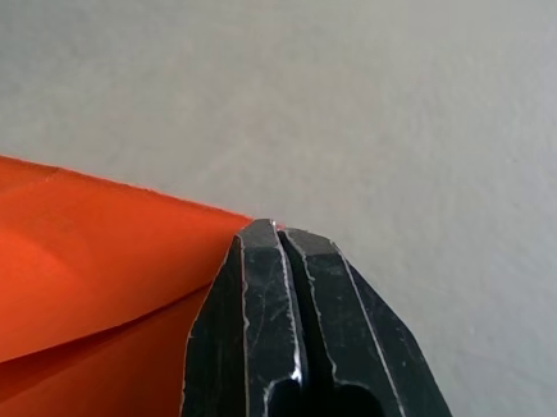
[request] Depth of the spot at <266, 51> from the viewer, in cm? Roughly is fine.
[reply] The camera is 14 centimetres from the spot at <266, 51>.
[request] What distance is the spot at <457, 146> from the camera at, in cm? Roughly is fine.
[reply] That's 13 centimetres.
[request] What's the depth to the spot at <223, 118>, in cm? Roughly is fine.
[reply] Looks like 13 centimetres.
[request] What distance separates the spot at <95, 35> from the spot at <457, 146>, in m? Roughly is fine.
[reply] I'd say 0.11 metres.
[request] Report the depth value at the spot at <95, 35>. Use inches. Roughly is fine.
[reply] 5 inches or so.
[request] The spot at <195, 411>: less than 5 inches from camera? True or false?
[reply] True
